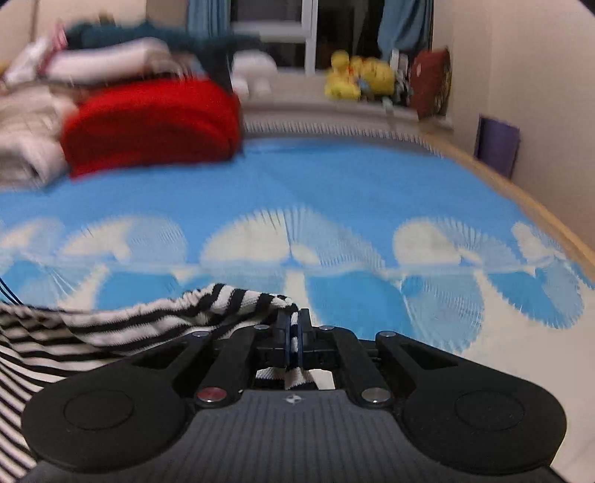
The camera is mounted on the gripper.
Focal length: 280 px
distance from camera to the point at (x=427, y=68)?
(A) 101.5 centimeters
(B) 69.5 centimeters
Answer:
(A) 101.5 centimeters
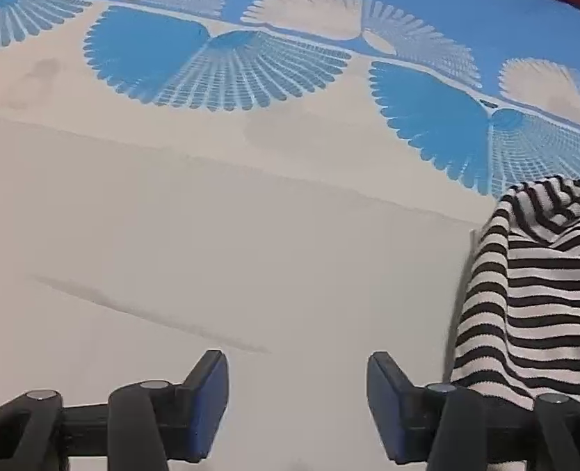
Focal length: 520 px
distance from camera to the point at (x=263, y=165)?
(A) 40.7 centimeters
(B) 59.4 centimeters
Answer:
(A) 40.7 centimeters
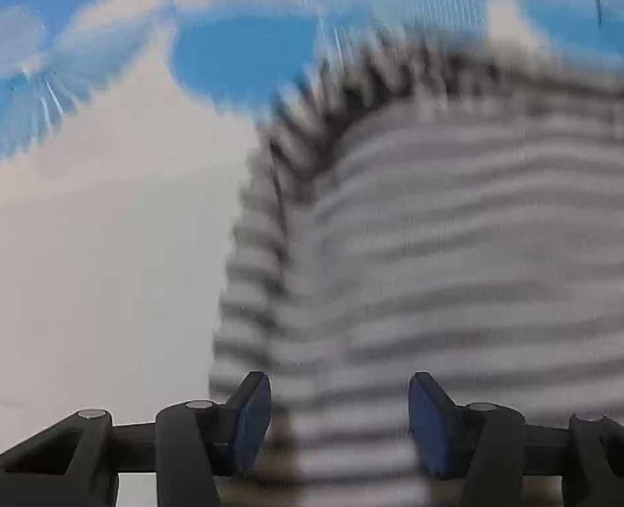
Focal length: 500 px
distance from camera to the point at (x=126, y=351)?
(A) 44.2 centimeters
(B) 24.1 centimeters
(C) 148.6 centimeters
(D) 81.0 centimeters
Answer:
(B) 24.1 centimeters
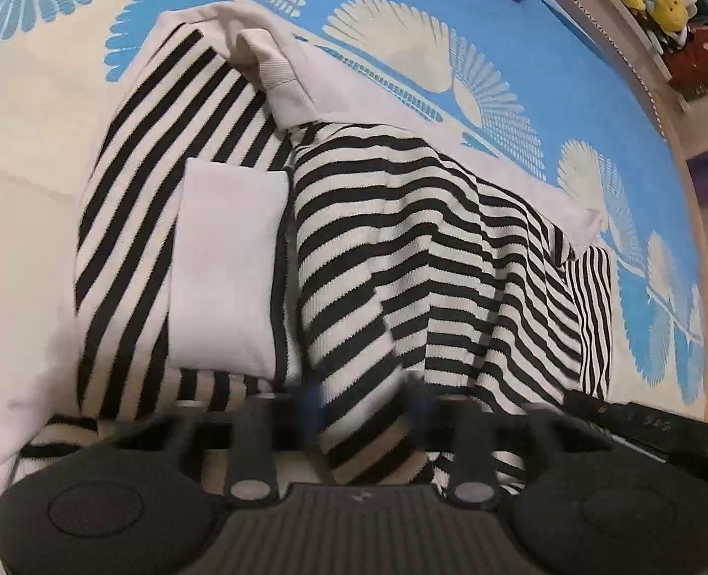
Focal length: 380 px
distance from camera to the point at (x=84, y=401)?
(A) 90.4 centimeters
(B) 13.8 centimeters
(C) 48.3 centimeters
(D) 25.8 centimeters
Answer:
(B) 13.8 centimeters
